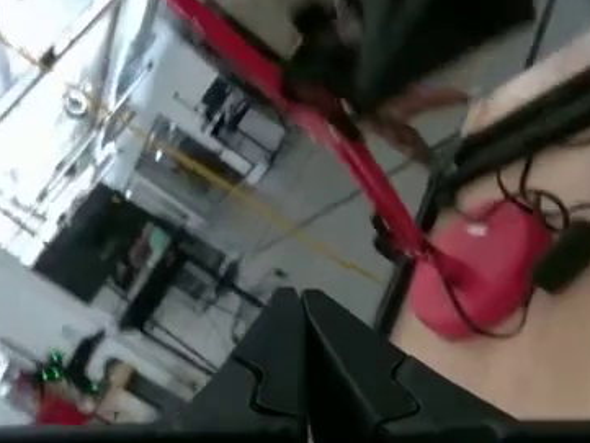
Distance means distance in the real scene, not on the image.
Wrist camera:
Can you measure the spot at 420,219 to the spot at 43,366?
2686 mm
Can you measure the spot at 579,146 to the spot at 223,49?
369 mm
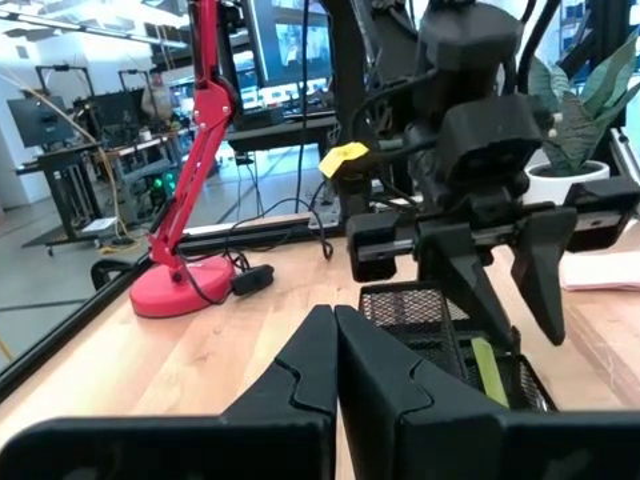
Can you measure the spot at 588,130 to the spot at 284,380?
599 mm
Can you measure the spot at 110,164 to the spot at 250,26?
3124 mm
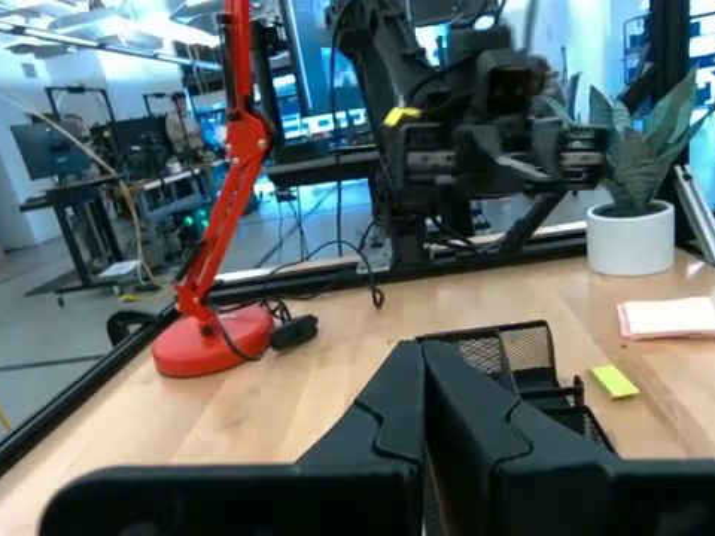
Can you measure the spot at 3,118 to the spot at 617,204?
5987 mm
Can you measure the spot at 51,288 to the spot at 93,295?
591 mm
